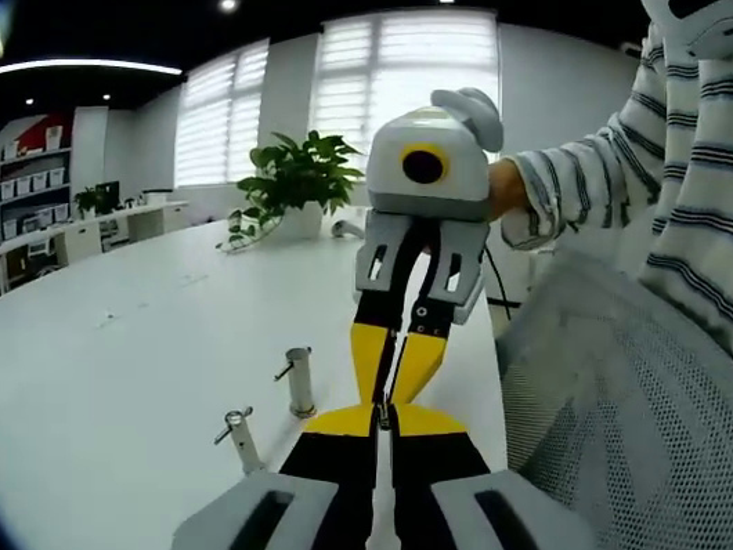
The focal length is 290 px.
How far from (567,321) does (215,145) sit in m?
3.85

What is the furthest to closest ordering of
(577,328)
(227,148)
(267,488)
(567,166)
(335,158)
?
(227,148) → (335,158) → (577,328) → (567,166) → (267,488)

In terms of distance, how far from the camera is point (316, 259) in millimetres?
733

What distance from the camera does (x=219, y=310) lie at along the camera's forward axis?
0.43m

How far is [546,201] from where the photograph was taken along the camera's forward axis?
0.22 m

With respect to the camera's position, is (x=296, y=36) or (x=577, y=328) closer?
(x=577, y=328)

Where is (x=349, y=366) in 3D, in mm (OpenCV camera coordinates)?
(-20, 105, 322)

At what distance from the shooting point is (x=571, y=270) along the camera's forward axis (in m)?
0.29

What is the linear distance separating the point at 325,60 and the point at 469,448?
314.3cm

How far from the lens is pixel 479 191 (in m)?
0.16

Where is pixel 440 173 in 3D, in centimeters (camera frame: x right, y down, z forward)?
(4.1, -5.7, 15.3)

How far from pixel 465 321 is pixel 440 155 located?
93 millimetres

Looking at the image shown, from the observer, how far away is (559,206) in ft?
0.74

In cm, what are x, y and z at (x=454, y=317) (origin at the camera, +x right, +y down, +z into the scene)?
(4.9, 2.3, 15.6)

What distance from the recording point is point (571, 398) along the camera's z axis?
213mm

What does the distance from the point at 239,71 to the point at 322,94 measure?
135.2 centimetres

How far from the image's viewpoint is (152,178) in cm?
354.4

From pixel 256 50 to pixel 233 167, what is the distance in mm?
1497

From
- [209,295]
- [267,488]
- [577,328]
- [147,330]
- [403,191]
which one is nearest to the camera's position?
[267,488]

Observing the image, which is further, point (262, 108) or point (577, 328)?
point (262, 108)

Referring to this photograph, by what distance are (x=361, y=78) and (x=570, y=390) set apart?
9.217ft

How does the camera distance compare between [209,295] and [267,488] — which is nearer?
[267,488]

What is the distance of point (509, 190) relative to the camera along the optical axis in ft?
0.73
